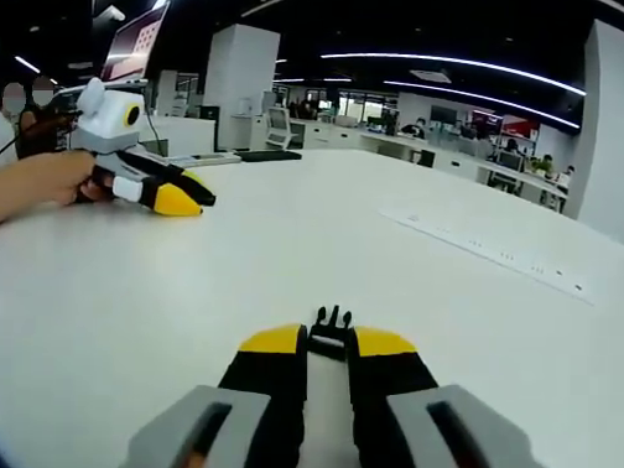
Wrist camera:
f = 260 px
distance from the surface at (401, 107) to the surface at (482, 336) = 5592 mm.
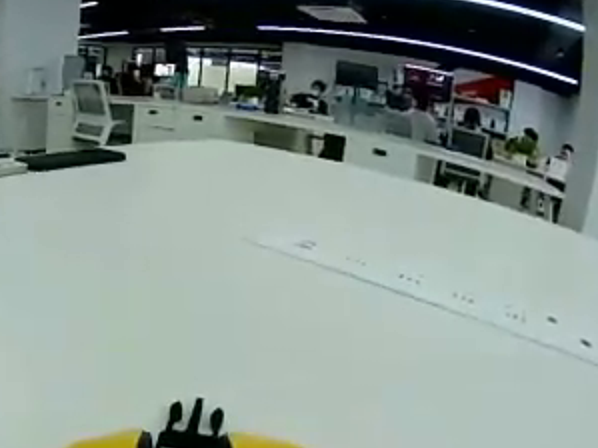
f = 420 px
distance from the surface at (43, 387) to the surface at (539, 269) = 446 mm.
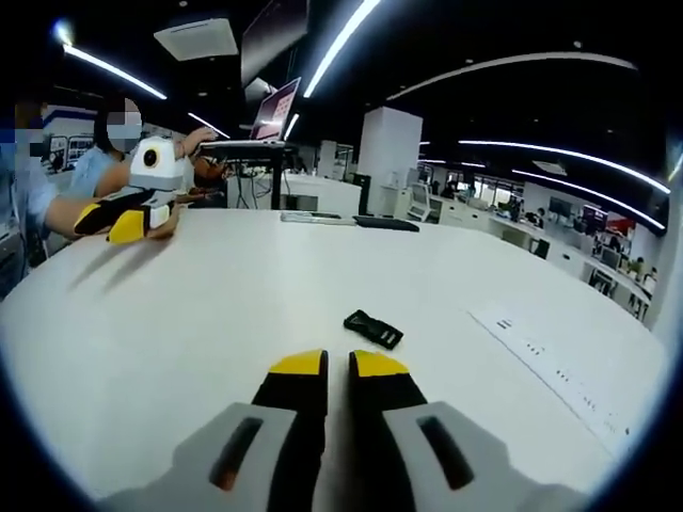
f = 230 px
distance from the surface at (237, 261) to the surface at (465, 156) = 5833 mm.
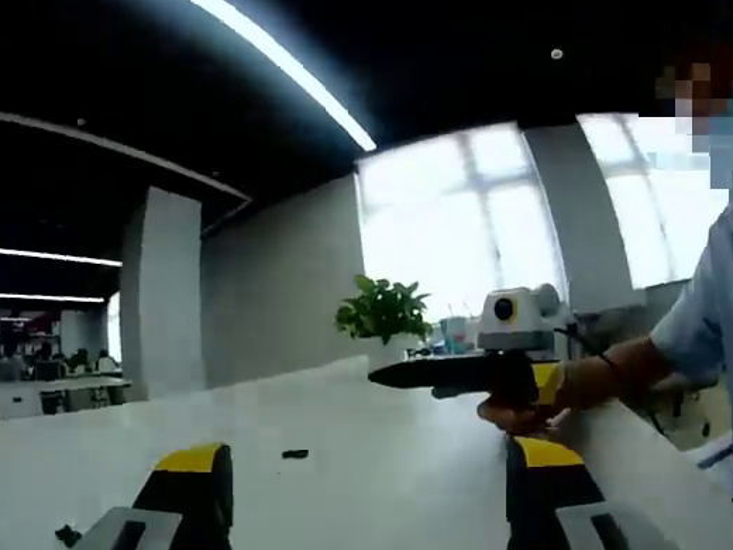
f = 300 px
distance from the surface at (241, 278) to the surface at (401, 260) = 1961 mm.
